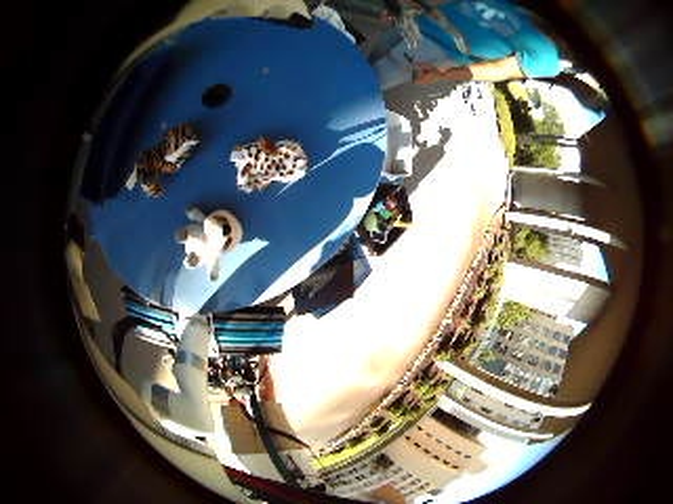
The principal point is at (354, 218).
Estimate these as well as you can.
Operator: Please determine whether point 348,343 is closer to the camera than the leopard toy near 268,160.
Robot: No.
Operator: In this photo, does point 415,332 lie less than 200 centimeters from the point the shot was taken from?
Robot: No.
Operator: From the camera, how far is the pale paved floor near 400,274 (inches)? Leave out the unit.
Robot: 80.6
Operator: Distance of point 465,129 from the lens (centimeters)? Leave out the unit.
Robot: 240.9
